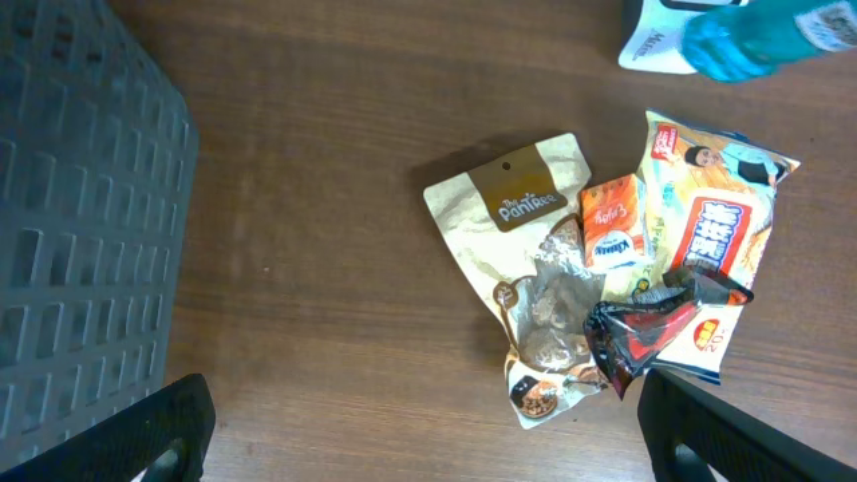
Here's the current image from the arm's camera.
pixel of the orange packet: 615,224
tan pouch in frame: yes
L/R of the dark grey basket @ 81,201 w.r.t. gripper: left
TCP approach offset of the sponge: can't see any sponge
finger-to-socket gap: not in the image
